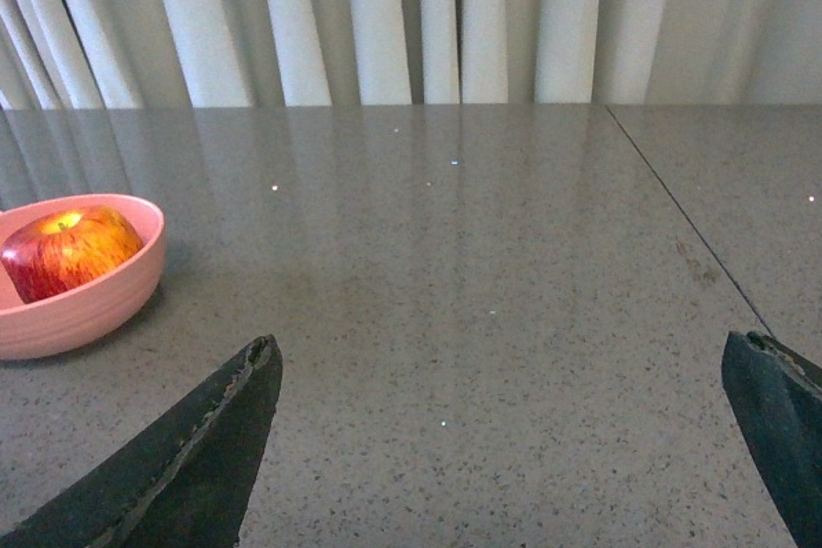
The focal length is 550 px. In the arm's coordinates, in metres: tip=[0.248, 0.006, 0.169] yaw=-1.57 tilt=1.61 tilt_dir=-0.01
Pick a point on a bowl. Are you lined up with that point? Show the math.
Bowl: at (77, 309)
Going straight down, the gripper lands: below the image
Gap right in the image ≈ -0.205 m
Gap up in the image ≈ 0.157 m
Image right, in the arm's axes = (cos(yaw), sin(yaw)) = (cos(-1.57), sin(-1.57)) = (0.001, -1.000)
Image up, in the arm's axes = (-sin(yaw), cos(yaw)) = (1.000, 0.001)
Move = gap right × image right + gap up × image up = -0.205 × (0.001, -1.000) + 0.157 × (1.000, 0.001) = (0.157, 0.205) m
Target = tip + move = (0.248, 0.006) + (0.157, 0.205) = (0.405, 0.211) m
Length of the move = √(0.157² + 0.205²) = 0.258 m
Lined up (within 0.02 m)? 0.258 ≥ 0.02, so no
